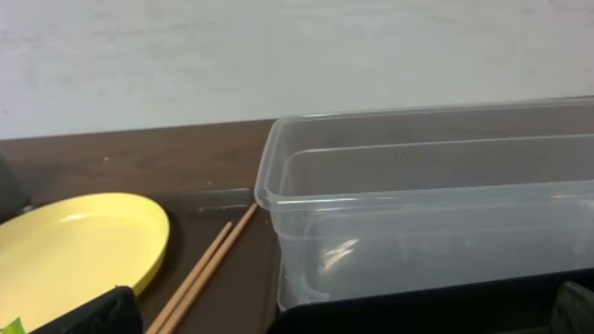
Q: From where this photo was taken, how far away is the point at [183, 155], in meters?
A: Approximately 0.544 meters.
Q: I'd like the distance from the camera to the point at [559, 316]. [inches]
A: Approximately 3.4 inches.
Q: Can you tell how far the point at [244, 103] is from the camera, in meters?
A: Approximately 0.604 meters.
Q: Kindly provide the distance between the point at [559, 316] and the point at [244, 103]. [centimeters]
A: Approximately 54.9 centimeters.
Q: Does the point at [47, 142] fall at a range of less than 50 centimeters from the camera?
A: No.
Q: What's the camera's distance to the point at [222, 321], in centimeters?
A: Approximately 30.6 centimeters.
